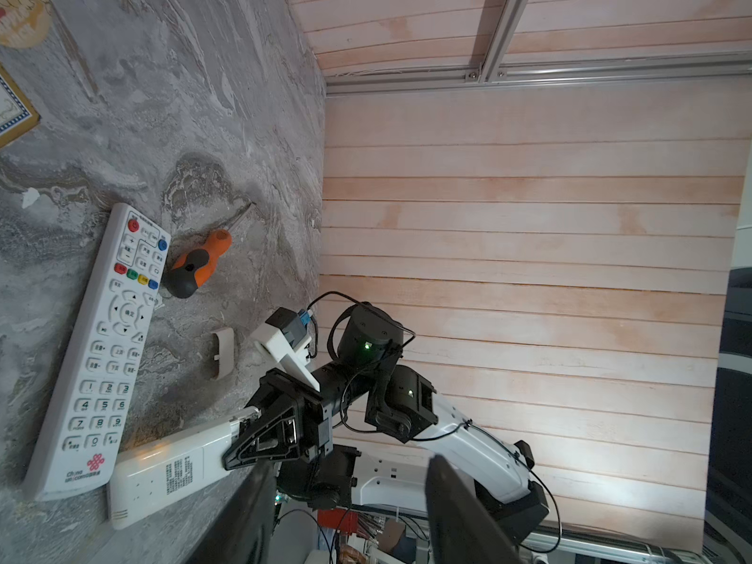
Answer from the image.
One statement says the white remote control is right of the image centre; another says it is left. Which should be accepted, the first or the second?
the second
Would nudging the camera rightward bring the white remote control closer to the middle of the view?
no
